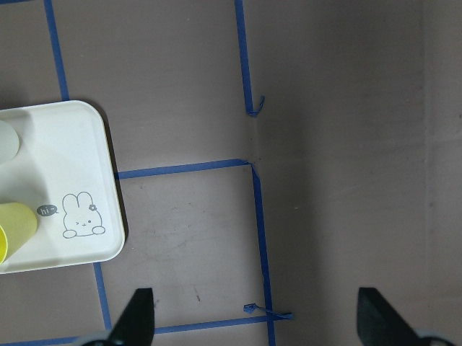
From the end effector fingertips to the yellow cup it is 38.7 centimeters.
